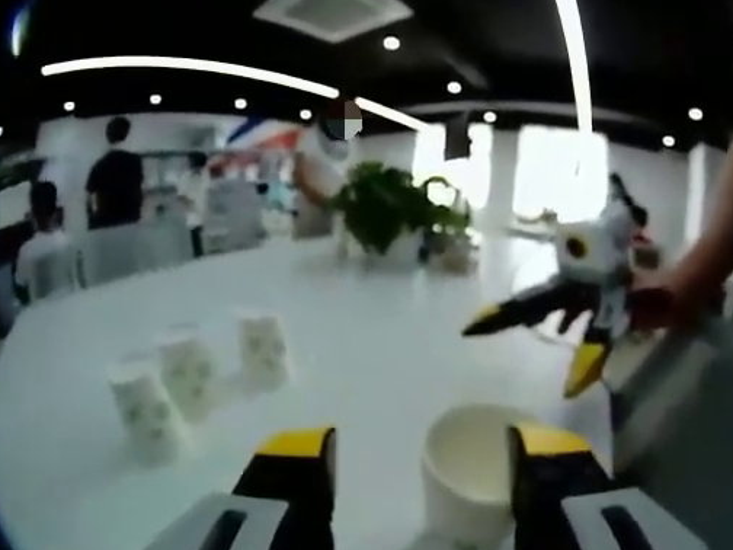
<question>Work out how far the spot at (402,283) is from the camera's viewpoint.
(a) 0.135 meters
(b) 0.761 meters
(c) 0.428 meters
(d) 0.240 meters</question>
<answer>(b)</answer>
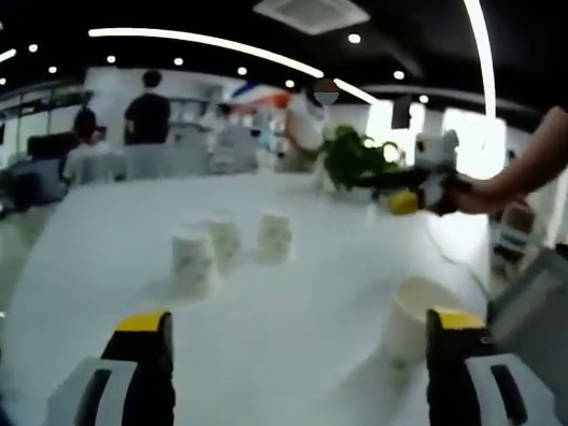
<question>Work out how far the spot at (479,114) is from the camera's viewpoint.
(a) 2.411 meters
(b) 3.376 meters</question>
<answer>(b)</answer>
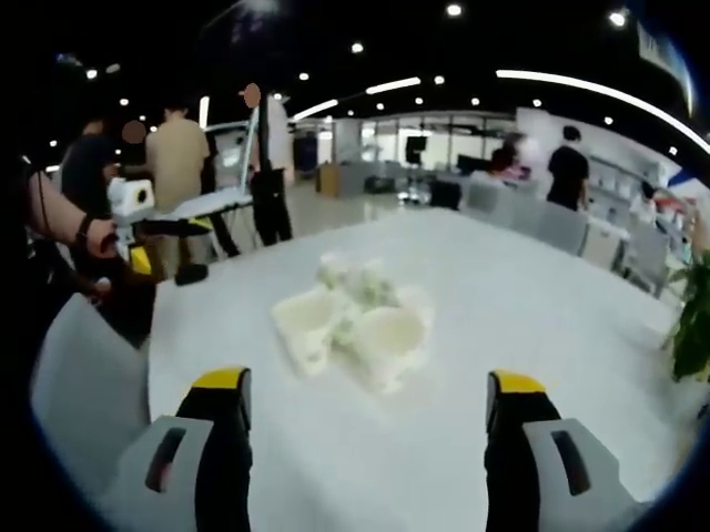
<question>Work out how far the spot at (524,180) is from the camera's viewpoint.
(a) 0.210 meters
(b) 0.459 meters
(c) 1.002 meters
(d) 2.191 meters</question>
<answer>(d)</answer>
